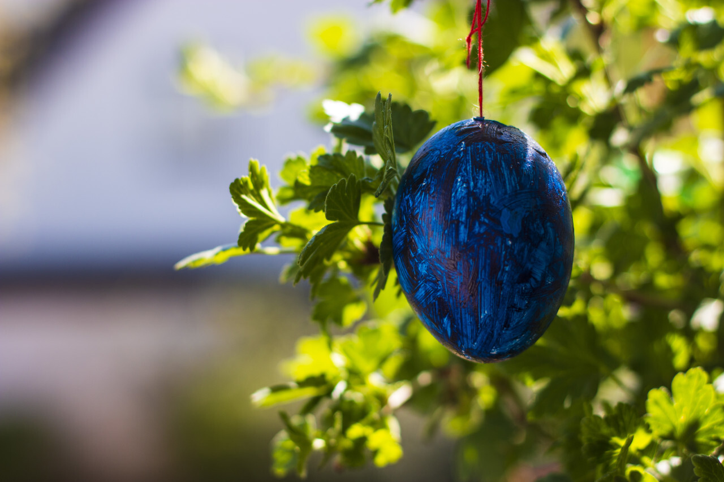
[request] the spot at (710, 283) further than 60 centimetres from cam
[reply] no
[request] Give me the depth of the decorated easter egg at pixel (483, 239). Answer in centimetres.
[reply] roughly 19.3 centimetres
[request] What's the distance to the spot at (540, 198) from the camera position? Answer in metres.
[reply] roughly 0.198 metres
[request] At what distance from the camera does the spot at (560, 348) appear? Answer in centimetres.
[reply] roughly 24.6 centimetres
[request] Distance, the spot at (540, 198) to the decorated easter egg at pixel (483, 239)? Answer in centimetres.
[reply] roughly 1.8 centimetres
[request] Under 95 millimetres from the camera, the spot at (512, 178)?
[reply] no
